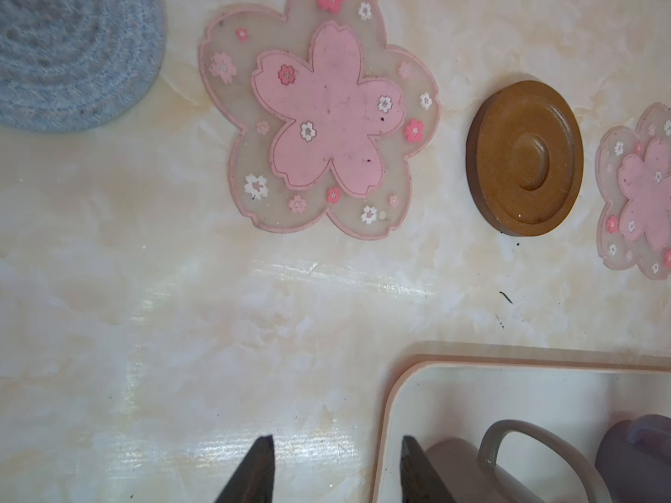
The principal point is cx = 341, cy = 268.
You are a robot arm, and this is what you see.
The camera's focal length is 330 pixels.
### From the gripper's fingertips, what is the position of the flat-lying brown disc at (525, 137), in m? Axes: x right, y down, z forward.
(0.145, -0.144, 0.155)

### pos of the blue-grey woven round relative to cam, x right, y down, z forward, in m
(-0.138, -0.093, 0.153)

